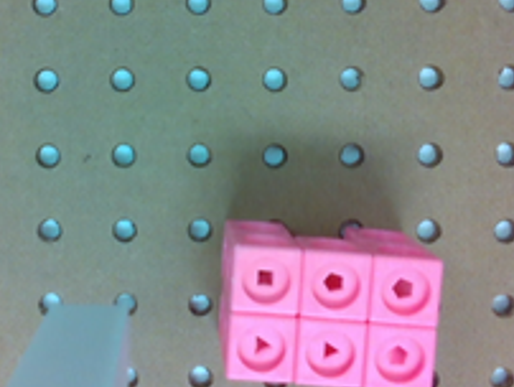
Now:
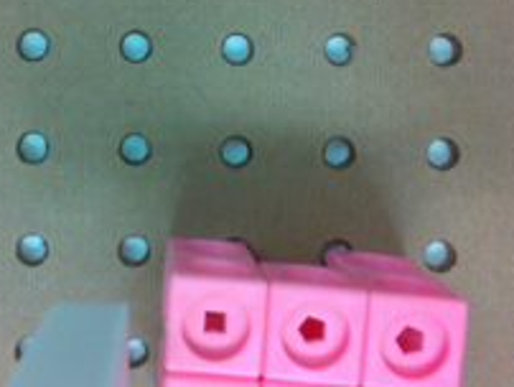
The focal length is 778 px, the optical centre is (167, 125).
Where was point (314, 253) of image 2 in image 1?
[334, 229]
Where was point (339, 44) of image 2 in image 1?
[351, 74]
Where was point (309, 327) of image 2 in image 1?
[331, 280]
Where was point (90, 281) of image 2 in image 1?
[167, 253]
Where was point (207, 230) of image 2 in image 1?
[254, 214]
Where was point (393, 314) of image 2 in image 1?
[390, 270]
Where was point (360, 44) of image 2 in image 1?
[366, 74]
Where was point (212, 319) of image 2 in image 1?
[263, 275]
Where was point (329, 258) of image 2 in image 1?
[345, 233]
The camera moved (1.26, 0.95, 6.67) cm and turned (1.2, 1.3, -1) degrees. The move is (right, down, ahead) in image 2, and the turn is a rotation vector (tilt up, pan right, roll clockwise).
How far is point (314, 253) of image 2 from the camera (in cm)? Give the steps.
In image 1: (334, 229)
Lens distortion: small
Without the rotation = (334, 229) rotated by (-1.2, -1.3, 1) degrees = (314, 248)
Disparity in y = 248 - 253 = -5 px, too small to triangulate
Depth ≈ 19.3 cm
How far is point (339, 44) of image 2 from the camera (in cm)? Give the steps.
In image 1: (351, 74)
Lens distortion: small
Without the rotation = (351, 74) rotated by (-1.2, -1.3, 1) degrees = (333, 94)
Disparity in y = 94 - 44 = 50 px
Pixels from centre = 94 - 125 = -31 px
Depth = (focal length × move down - pixels from centre × move ahead) / disparity = (778 × 0.95 - (-31) × 6.67) / 50 = (739.1 - (-206.77)) / 50 = 945.87 / 50 = 18.9 cm
